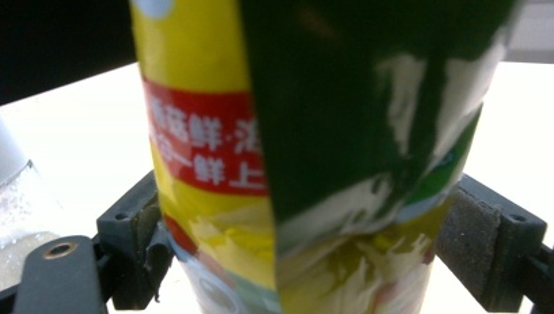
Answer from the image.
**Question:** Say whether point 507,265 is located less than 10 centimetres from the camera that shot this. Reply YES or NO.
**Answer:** YES

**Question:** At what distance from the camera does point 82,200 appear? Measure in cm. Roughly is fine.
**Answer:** 23 centimetres

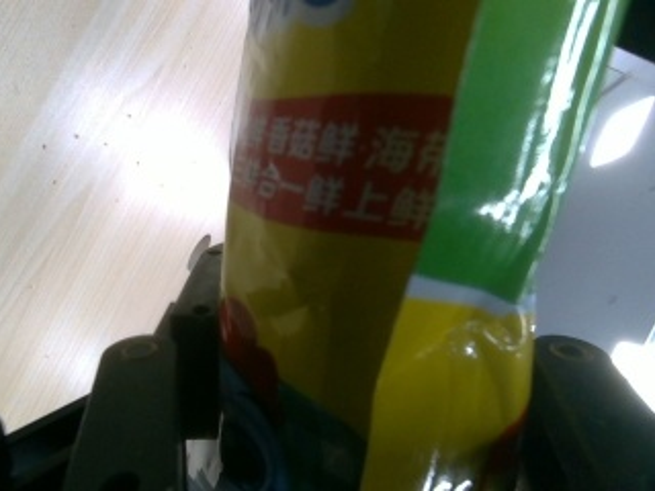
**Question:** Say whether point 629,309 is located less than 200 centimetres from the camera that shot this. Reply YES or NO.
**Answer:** NO

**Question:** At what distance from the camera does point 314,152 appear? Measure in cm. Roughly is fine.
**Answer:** 6 centimetres

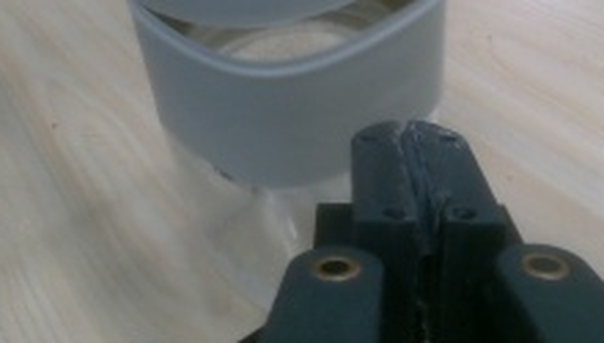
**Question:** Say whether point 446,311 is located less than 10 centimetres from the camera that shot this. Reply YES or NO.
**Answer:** YES

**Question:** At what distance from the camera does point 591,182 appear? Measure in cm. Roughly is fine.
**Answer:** 22 centimetres

